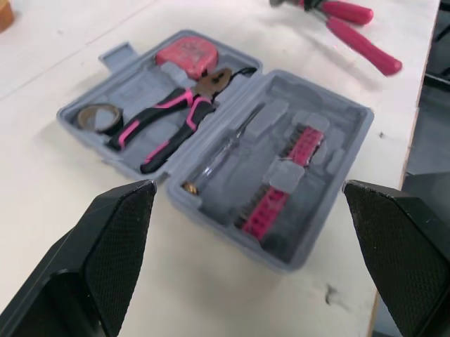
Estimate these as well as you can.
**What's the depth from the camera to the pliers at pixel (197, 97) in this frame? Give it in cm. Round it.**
28cm

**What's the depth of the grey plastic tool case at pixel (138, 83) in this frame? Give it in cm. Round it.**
29cm

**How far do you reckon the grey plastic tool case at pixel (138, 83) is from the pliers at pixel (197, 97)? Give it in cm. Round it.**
7cm

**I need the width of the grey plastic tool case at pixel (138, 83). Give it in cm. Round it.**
25cm

